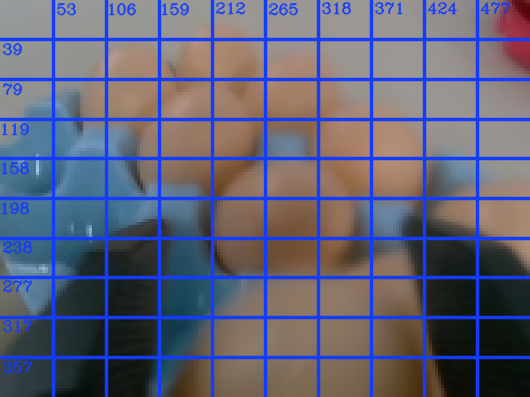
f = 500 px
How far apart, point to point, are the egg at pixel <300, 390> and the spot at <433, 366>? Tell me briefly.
3.1 centimetres or so.
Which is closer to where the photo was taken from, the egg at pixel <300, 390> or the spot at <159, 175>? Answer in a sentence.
The egg at pixel <300, 390> is nearer the lens.
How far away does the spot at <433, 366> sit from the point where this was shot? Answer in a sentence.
The camera is 9.1 centimetres from the spot at <433, 366>.
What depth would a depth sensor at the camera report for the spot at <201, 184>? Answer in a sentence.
I'd estimate 16.4 centimetres.
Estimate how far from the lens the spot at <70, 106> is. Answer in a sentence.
It's about 20.2 centimetres away.
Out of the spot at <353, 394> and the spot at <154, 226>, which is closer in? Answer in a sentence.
The spot at <353, 394> is the nearer one.
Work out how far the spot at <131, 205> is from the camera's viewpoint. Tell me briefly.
Close to 16.7 centimetres.
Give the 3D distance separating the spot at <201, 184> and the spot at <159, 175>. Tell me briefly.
approx 1.5 centimetres
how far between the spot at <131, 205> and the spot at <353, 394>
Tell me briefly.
Straight line: 11.4 centimetres.
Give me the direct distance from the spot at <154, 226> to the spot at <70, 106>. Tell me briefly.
Roughly 12.8 centimetres in a straight line.
